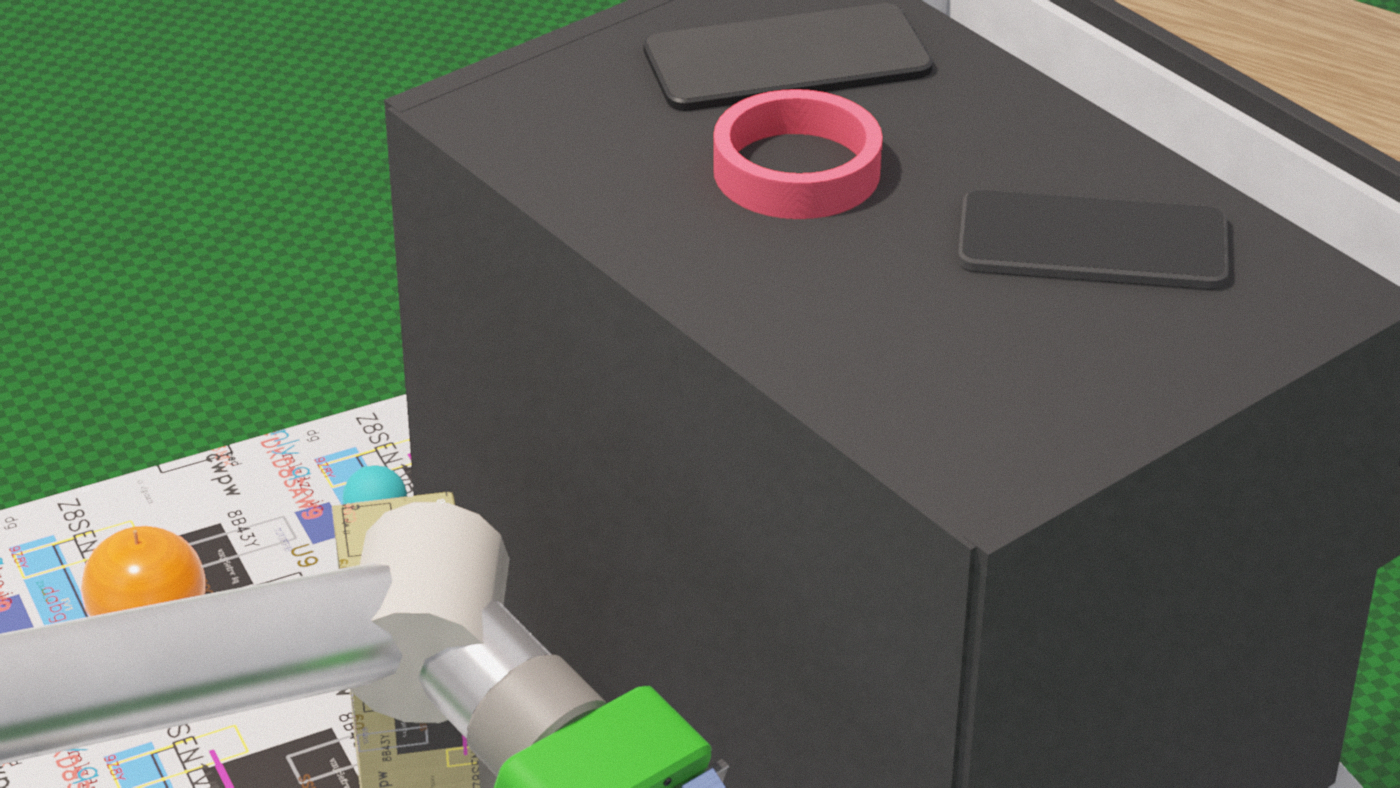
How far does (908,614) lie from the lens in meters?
1.462

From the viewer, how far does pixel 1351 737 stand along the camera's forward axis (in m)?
2.776

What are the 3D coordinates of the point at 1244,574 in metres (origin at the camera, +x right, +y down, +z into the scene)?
(0.290, 0.096, 1.567)

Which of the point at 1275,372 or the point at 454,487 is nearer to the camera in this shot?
the point at 1275,372

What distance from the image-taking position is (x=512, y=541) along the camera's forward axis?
178.8 centimetres

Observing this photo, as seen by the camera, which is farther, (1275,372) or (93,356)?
(93,356)

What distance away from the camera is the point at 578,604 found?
5.744 feet

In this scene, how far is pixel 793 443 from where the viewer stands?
1.484 m

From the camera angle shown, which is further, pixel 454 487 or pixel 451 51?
pixel 451 51

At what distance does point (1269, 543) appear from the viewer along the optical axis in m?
1.567

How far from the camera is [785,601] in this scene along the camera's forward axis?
155.4 cm

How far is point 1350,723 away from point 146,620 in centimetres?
164.0

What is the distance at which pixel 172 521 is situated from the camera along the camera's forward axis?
1.957m

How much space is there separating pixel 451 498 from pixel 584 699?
0.229 meters

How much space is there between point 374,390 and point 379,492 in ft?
4.164

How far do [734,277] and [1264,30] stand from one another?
4.806 ft

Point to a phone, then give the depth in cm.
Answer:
[786,55], 172.4 cm

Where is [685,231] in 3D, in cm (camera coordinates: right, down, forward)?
(-0.8, -8.8, 159.8)
